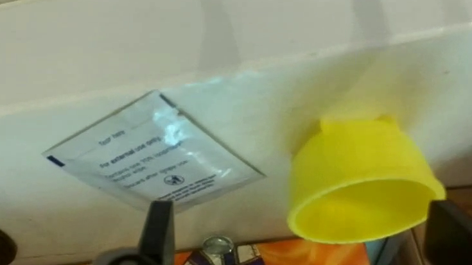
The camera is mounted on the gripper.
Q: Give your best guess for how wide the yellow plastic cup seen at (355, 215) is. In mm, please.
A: 52 millimeters
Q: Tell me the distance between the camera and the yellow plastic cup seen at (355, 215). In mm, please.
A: 204 millimeters
